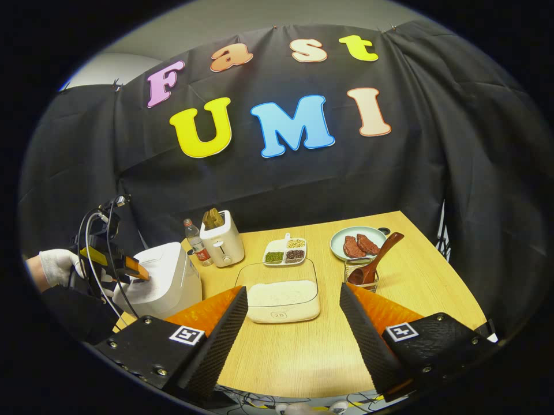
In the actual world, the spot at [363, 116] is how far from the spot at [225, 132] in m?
0.642
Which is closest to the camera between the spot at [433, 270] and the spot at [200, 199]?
spot at [433, 270]
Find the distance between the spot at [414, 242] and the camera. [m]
0.512
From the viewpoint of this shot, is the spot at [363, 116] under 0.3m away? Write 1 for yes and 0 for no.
0
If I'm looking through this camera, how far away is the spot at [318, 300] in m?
0.377
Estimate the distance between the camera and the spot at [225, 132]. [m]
0.758
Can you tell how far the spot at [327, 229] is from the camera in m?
0.748
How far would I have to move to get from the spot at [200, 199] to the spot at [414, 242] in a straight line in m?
0.952
